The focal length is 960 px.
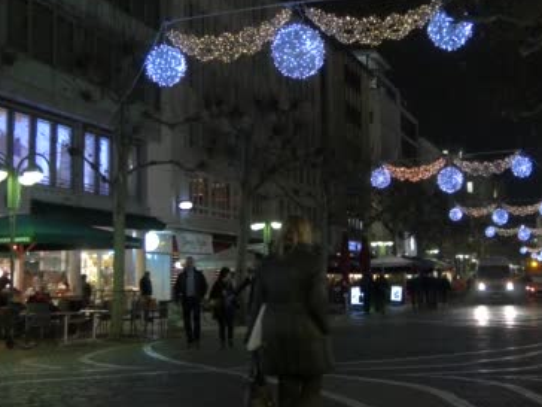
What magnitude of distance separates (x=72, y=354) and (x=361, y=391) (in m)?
8.99

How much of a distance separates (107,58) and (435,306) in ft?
65.8

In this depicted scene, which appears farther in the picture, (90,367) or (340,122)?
(340,122)

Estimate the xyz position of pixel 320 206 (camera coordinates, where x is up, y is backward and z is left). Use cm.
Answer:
(-15, -4798, -250)

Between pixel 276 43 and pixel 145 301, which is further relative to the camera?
pixel 145 301

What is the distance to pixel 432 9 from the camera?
18.4m

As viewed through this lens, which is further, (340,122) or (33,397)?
(340,122)

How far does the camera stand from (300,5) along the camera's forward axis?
2289cm

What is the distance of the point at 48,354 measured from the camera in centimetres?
1991

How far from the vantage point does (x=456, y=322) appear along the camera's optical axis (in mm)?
30322

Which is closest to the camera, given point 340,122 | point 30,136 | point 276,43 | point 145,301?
point 276,43

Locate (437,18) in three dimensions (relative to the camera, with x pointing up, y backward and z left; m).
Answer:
(3.08, -15.84, -2.77)

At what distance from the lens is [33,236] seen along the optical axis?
21.5m

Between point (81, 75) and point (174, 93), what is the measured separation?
1231cm

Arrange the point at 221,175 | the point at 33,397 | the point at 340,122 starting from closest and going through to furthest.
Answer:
1. the point at 33,397
2. the point at 221,175
3. the point at 340,122

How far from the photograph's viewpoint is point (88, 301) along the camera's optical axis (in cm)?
2672

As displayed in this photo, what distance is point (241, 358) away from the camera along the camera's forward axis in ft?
59.2

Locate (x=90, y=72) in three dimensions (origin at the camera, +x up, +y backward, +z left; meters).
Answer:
(4.53, -33.51, 6.24)

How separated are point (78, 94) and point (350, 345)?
1793cm

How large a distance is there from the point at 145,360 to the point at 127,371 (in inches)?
97.9

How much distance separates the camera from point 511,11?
14.3 metres

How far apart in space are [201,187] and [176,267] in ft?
17.5

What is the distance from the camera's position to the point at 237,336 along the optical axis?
25426mm
